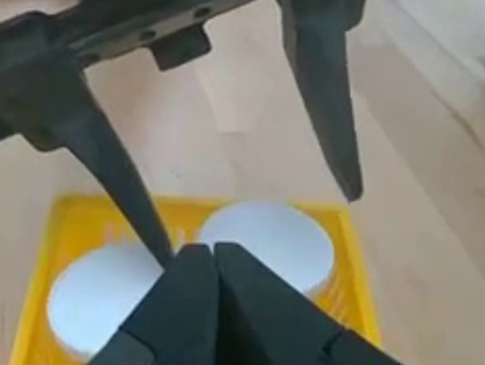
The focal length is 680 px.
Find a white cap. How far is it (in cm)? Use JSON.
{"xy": [278, 233], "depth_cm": 23.1}
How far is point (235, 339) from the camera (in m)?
0.085
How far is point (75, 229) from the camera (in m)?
0.268
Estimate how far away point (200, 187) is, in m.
0.351
